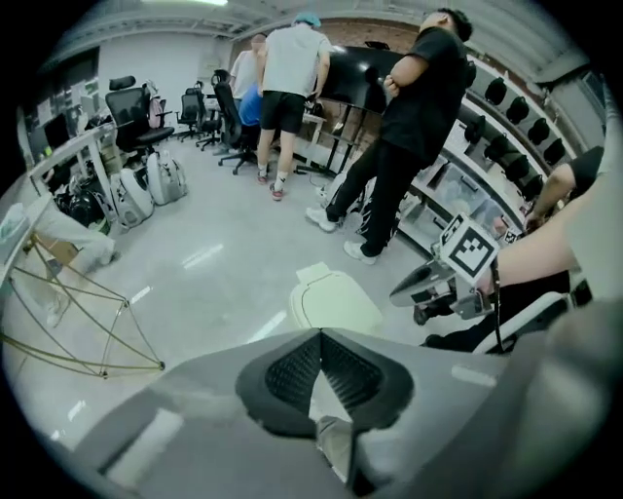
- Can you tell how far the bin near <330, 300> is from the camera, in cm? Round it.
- 36 centimeters.
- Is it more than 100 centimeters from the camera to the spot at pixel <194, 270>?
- Nope.
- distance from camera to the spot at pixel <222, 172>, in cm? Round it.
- 141 centimeters.
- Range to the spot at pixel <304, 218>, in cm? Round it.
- 122 centimeters.
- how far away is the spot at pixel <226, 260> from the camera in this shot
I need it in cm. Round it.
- 78 centimeters.
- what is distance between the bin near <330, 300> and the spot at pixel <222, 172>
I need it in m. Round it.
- 1.83 meters.
